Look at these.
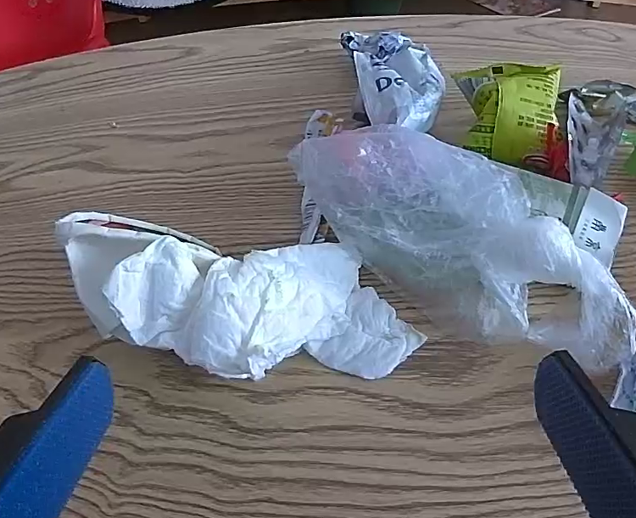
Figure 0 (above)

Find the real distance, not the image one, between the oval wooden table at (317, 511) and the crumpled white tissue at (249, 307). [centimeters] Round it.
They're about 9 cm apart.
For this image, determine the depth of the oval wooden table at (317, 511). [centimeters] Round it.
Depth: 19 cm.
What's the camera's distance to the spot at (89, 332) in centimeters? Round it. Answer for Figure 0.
About 26 cm from the camera.
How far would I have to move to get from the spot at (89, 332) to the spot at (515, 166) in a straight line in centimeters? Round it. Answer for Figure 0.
It's about 26 cm.
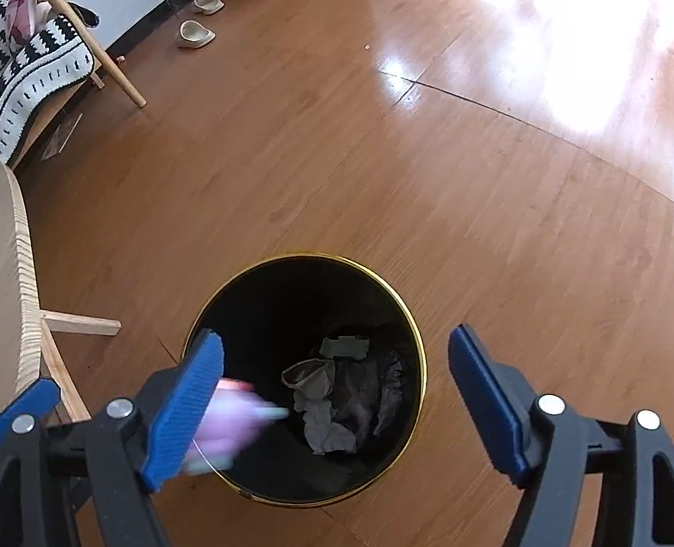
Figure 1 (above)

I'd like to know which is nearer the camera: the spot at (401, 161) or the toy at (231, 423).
Pretty sure it's the toy at (231, 423).
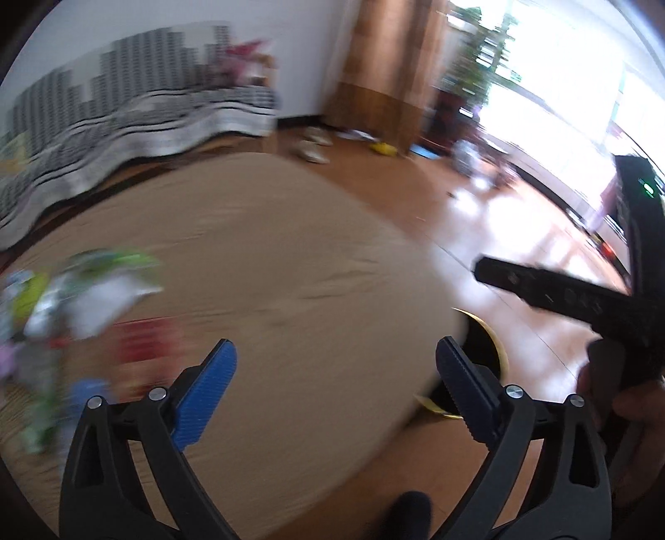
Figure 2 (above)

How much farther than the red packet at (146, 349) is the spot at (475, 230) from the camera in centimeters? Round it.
Something like 106 cm.
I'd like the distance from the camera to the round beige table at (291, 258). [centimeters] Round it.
28 cm, roughly.
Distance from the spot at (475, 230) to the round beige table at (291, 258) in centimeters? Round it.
126 cm
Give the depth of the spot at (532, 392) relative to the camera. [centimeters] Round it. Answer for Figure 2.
I'd say 62 cm.
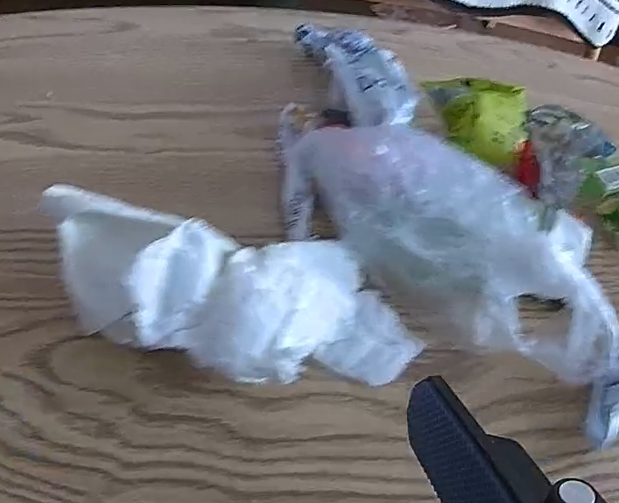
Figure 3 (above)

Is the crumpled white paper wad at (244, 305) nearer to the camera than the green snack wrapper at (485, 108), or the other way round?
The crumpled white paper wad.
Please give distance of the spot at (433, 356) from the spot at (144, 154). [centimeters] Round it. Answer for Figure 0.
I get 24 cm.
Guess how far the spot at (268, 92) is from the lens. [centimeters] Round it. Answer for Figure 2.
The camera is 90 cm from the spot at (268, 92).
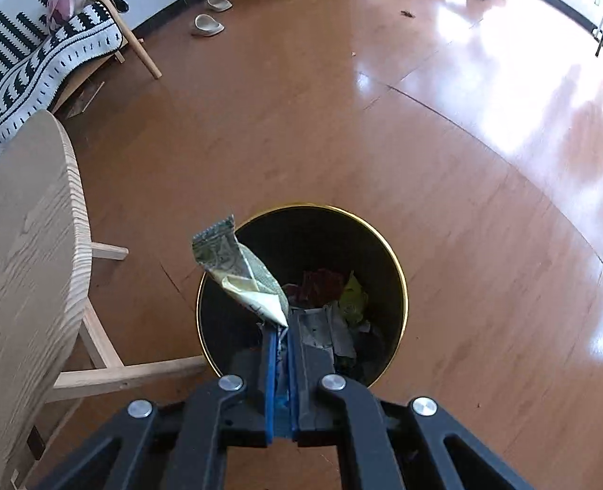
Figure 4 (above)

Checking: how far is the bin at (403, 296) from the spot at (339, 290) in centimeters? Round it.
It's about 22 cm.
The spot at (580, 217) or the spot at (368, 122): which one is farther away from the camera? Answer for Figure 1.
the spot at (368, 122)
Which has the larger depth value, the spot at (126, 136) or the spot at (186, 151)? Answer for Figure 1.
It would be the spot at (126, 136).
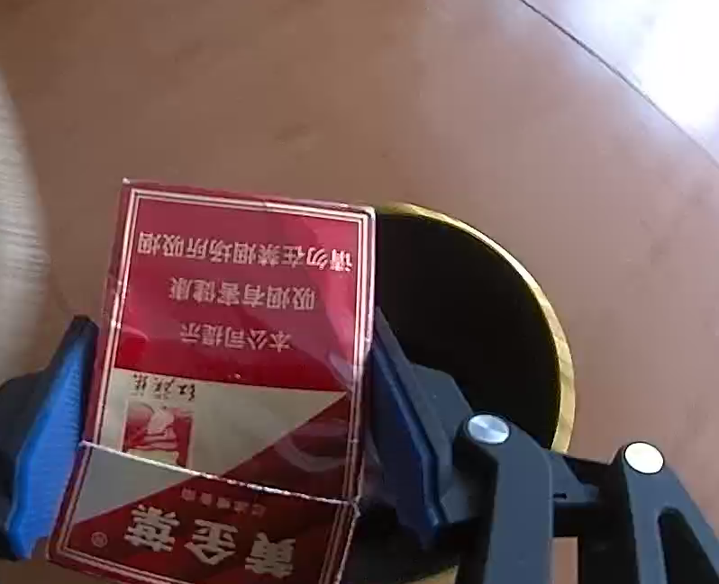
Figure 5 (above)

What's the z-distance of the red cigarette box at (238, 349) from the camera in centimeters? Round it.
Around 10 cm.
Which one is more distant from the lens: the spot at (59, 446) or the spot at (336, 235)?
The spot at (336, 235) is the more distant one.
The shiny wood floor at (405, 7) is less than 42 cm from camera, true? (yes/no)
No
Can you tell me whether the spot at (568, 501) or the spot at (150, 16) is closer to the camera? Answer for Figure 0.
The spot at (568, 501) is nearer the lens.
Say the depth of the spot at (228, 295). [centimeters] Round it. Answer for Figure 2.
Maybe 24 cm.
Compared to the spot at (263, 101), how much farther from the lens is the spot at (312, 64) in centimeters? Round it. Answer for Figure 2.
Close to 66 cm.
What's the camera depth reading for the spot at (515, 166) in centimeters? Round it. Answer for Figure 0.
Looks like 29 cm.
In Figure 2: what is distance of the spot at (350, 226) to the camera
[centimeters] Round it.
34 cm or so.
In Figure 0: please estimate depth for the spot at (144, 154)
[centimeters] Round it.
Around 35 cm.
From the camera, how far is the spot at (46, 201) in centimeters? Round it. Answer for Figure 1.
Around 107 cm.
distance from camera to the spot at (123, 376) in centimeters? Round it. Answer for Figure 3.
21 cm.
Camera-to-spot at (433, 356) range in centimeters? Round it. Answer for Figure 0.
Close to 23 cm.
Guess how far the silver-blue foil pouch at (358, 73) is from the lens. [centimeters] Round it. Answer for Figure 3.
Depth: 32 cm.
